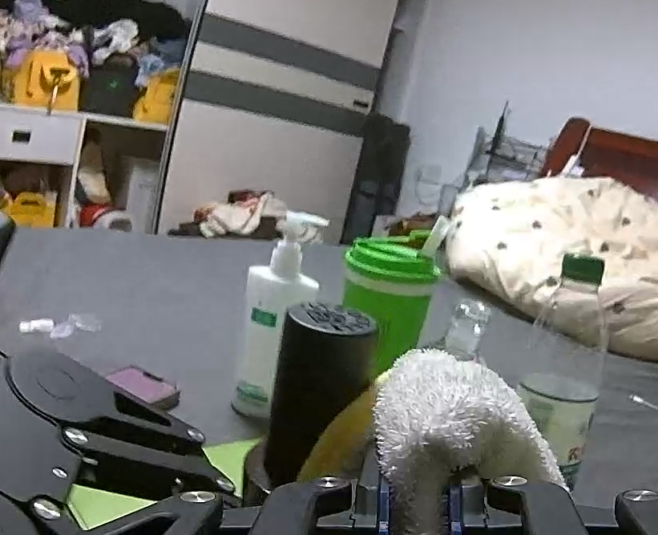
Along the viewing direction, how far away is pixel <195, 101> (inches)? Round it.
95 inches
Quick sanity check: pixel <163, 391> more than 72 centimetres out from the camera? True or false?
false
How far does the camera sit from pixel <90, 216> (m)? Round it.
2.47 metres
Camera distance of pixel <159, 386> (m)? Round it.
0.54 metres
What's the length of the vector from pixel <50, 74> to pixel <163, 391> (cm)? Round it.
201 centimetres
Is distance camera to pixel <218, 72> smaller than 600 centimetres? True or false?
true
